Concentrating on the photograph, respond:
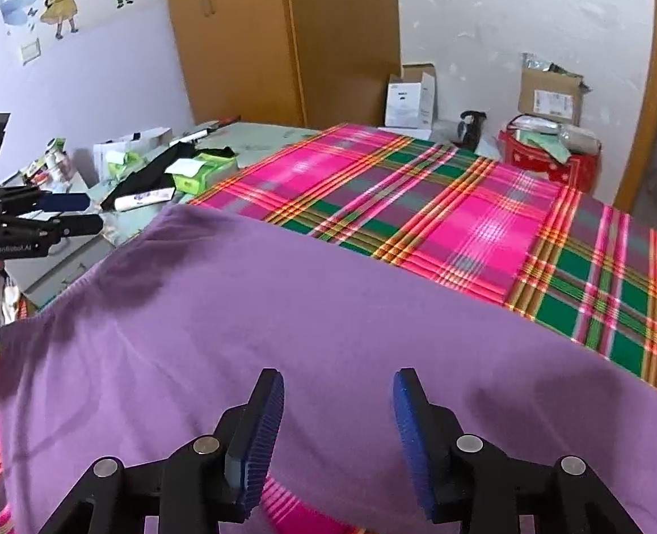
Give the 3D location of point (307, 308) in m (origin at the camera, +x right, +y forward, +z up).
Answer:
(-0.017, 0.279, -0.033)

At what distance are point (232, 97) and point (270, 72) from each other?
0.266m

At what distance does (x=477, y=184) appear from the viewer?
0.413 meters

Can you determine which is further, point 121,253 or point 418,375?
point 121,253

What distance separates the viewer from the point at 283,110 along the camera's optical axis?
106.1cm

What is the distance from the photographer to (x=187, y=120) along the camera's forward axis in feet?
4.953

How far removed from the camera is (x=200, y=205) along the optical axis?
0.449m

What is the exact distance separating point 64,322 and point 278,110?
97.9 centimetres

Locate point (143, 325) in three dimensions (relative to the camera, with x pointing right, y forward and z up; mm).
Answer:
(-165, 277, -49)

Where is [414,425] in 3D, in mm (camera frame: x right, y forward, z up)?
(22, 83, -41)

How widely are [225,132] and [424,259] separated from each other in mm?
918

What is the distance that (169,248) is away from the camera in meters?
0.354

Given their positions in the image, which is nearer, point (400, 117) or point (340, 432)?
point (340, 432)

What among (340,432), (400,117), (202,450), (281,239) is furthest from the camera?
(400,117)

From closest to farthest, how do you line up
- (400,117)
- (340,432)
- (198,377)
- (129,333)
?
1. (340,432)
2. (198,377)
3. (129,333)
4. (400,117)

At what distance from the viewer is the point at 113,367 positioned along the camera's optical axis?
24.3cm

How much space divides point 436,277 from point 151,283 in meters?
0.272

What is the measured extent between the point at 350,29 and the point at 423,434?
1226 millimetres

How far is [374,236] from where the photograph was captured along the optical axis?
0.353 metres

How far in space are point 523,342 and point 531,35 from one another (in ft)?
3.736

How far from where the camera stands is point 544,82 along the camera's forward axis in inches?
32.35

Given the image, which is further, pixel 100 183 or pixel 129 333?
pixel 100 183

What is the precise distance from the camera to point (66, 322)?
0.939 ft
